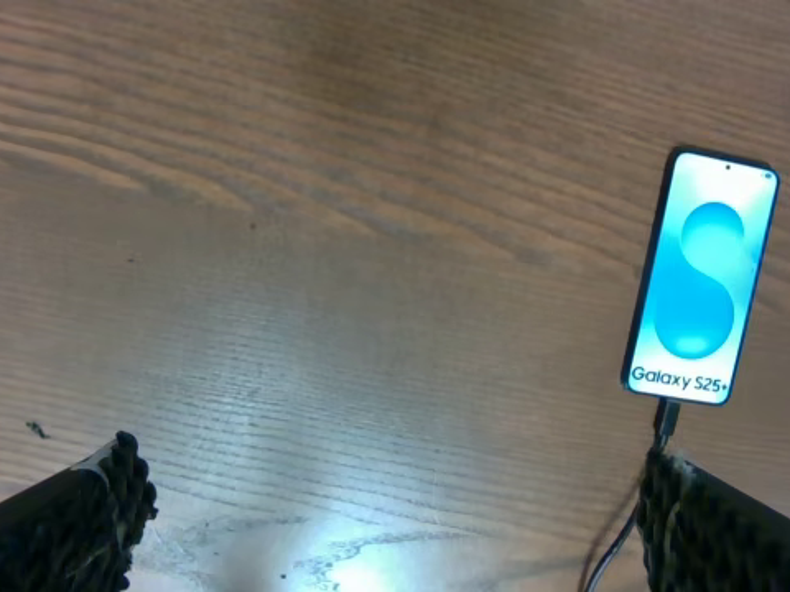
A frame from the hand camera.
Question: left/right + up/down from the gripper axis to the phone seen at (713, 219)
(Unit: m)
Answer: right: 0.200 meters, then down: 0.032 meters

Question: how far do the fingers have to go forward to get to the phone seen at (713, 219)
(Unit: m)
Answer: 0.254 meters

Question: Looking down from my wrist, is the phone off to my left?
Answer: nope

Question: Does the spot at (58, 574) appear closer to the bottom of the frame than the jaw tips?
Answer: yep

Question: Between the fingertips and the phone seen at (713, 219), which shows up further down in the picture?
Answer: the fingertips

